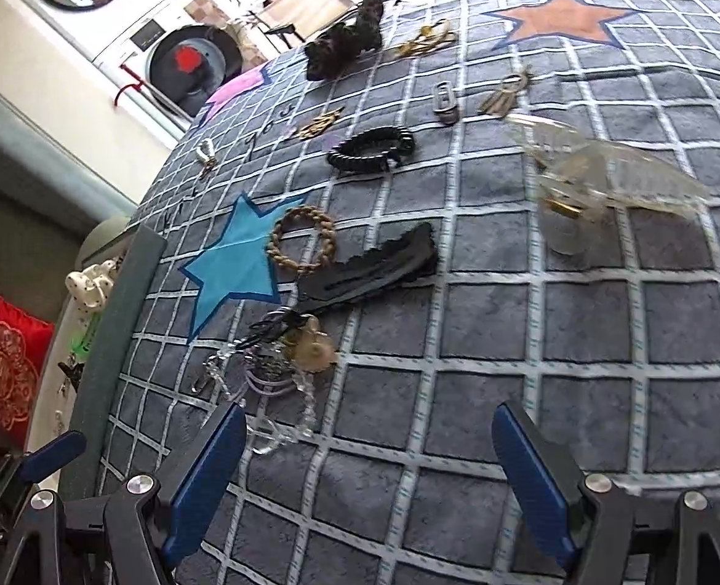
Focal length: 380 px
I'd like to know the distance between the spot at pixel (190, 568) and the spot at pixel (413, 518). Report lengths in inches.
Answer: Approximately 5.5 in.
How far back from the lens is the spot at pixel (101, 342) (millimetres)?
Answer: Approximately 273 mm.
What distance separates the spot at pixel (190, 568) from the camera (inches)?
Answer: Approximately 6.2 in.
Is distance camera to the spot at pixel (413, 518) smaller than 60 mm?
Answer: No.
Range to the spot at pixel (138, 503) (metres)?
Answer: Approximately 0.063 m.
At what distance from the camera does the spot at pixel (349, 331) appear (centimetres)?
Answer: Approximately 18.1 cm.
